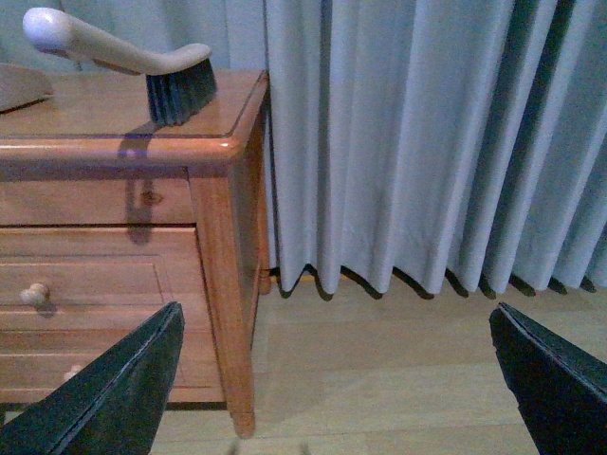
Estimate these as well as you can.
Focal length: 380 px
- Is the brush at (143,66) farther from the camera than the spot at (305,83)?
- no
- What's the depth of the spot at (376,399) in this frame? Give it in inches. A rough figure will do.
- Roughly 28 in from the viewpoint.
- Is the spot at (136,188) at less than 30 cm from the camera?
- no
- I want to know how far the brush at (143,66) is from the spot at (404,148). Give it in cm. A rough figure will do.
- Best guess: 51 cm.
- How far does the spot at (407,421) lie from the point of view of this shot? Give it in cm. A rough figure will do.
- That's 66 cm.
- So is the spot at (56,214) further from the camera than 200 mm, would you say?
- yes
